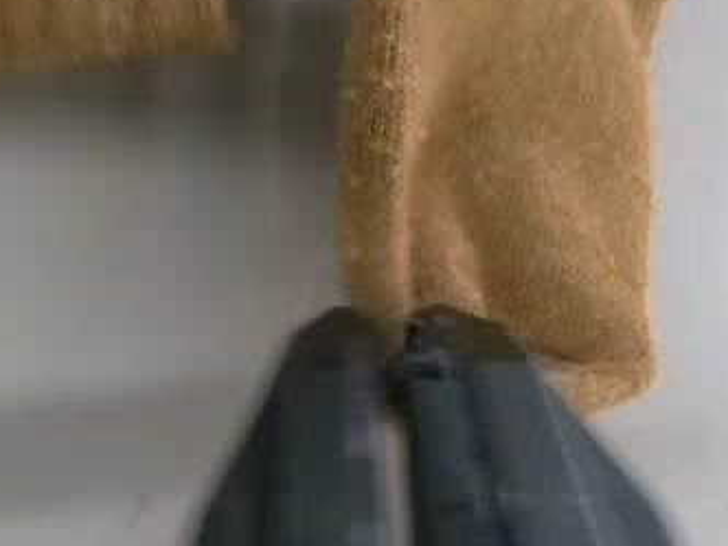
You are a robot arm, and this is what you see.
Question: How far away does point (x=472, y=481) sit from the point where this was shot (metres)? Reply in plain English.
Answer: From where the picture was taken, point (x=472, y=481) is about 0.067 metres away.

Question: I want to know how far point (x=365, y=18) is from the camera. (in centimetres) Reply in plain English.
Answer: The distance between the lens and point (x=365, y=18) is 9.5 centimetres.

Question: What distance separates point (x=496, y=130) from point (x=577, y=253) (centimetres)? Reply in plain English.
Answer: From point (x=496, y=130) to point (x=577, y=253) it is 2.1 centimetres.

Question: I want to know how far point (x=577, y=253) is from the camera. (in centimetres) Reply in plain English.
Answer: Point (x=577, y=253) appears at a camera distance of 12.0 centimetres.

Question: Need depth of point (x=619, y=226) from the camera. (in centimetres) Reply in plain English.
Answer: Seen from the camera, point (x=619, y=226) lies at a depth of 12.4 centimetres.

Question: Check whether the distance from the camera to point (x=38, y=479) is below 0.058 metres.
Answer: no

